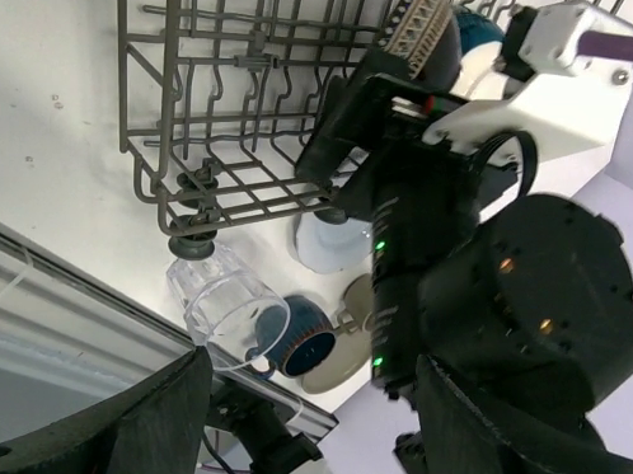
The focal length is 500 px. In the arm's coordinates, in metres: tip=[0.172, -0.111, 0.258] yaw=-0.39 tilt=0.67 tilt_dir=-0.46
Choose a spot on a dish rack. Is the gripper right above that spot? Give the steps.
Dish rack: pixel (225, 73)
Spot straight below the gripper: (43, 42)
Offset right in the image ≈ 0.102 m
Offset up in the image ≈ -0.049 m
Image right, in the arm's axes = (cos(yaw), sin(yaw)) = (cos(-0.39), sin(-0.39)) = (0.925, -0.380)
Image up, in the arm's axes = (-sin(yaw), cos(yaw)) = (0.380, 0.925)
Move = offset right × image right + offset up × image up = 0.102 × (0.925, -0.380) + (-0.049) × (0.380, 0.925) = (0.076, -0.084) m
Target = tip + move = (0.172, -0.111) + (0.076, -0.084) = (0.248, -0.195) m
Distance to move = √(0.076² + (-0.084)²) = 0.113 m
Lined up (within 0.02 m)? 0.113 ≥ 0.02, so no
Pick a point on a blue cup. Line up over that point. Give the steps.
Blue cup: pixel (304, 346)
Spot straight below the gripper: (43, 42)
Offset right in the image ≈ 0.122 m
Offset up in the image ≈ -0.370 m
Image right, in the arm's axes = (cos(yaw), sin(yaw)) = (cos(-0.39), sin(-0.39)) = (0.925, -0.380)
Image up, in the arm's axes = (-sin(yaw), cos(yaw)) = (0.380, 0.925)
Move = offset right × image right + offset up × image up = 0.122 × (0.925, -0.380) + (-0.370) × (0.380, 0.925) = (-0.028, -0.389) m
Target = tip + move = (0.172, -0.111) + (-0.028, -0.389) = (0.144, -0.500) m
Distance to move = √((-0.028)² + (-0.389)²) = 0.390 m
Lined up before the move (within 0.02 m)? 0.390 ≥ 0.02, so no
